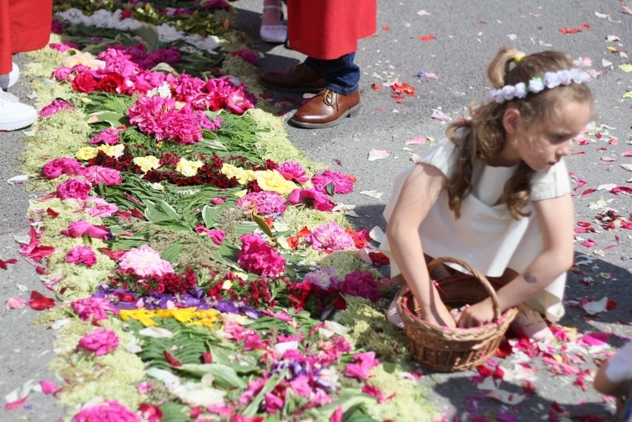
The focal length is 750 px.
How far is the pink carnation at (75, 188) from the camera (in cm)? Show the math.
Edges: (56, 188), (91, 188)
Actual size ≈ 15.5 cm
Apparent size = 91 - 56 = 35 px
Depth = focal length × actual size / apparent size = 750 × 15.5 / 35 = 332.1 cm
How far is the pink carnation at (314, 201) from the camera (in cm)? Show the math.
Edges: (289, 195), (335, 205)
Actual size ≈ 22.0 cm
Apparent size = √((335 - 289)² + (205 - 195)²) = 47 px
Depth = focal length × actual size / apparent size = 750 × 22.0 / 47 = 351.1 cm
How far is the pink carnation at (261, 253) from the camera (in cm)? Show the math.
Edges: (240, 238), (282, 273)
Actual size ≈ 21.6 cm
Apparent size = √((282 - 240)² + (273 - 238)²) = 55 px
Depth = focal length × actual size / apparent size = 750 × 21.6 / 55 = 294.5 cm
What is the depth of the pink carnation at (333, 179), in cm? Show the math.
Edges: (312, 176), (353, 186)
Actual size ≈ 20.9 cm
Apparent size = √((353 - 312)² + (186 - 176)²) = 42 px
Depth = focal length × actual size / apparent size = 750 × 20.9 / 42 = 373.2 cm
